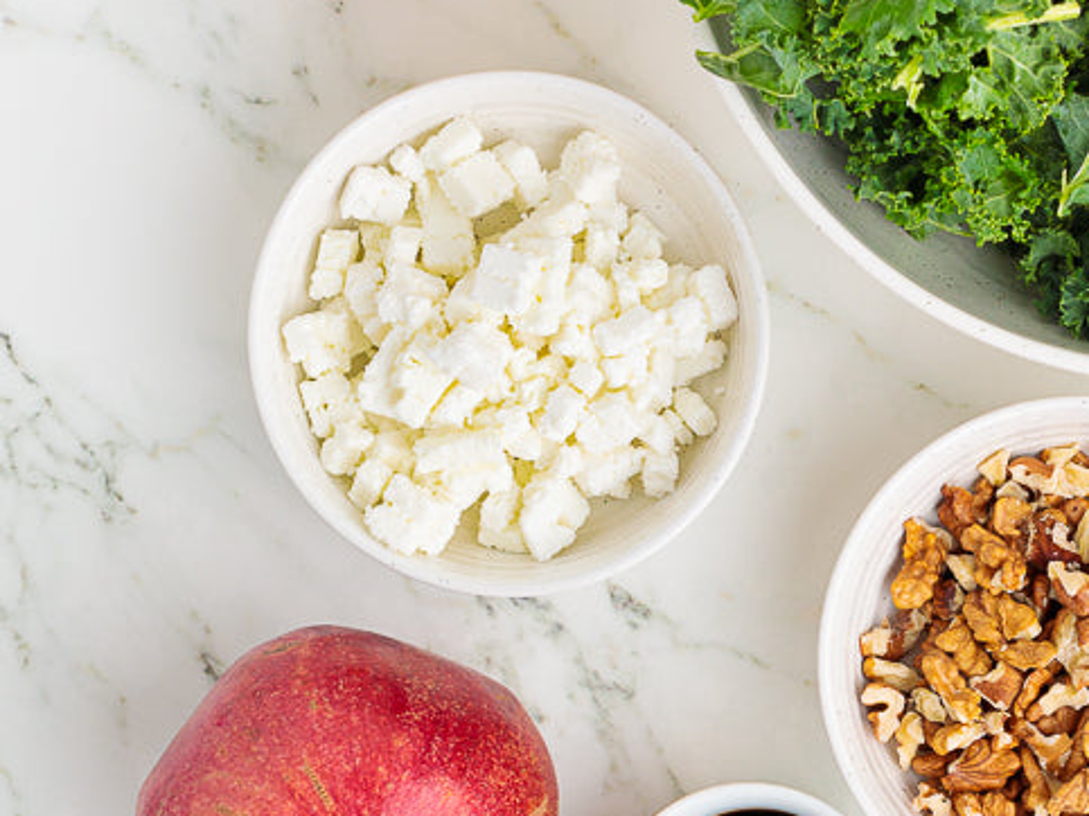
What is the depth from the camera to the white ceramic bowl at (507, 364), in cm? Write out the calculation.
Edge pixels: (507, 72), (507, 595)
Real size across the view ≈ 11.5 cm
Size in the image = 595 − 72 = 523 px
Focal length ≈ 3470 px
Distance from the camera = focal length × real size / size in the image = 3470 × 11.5 / 523 = 76.3 cm
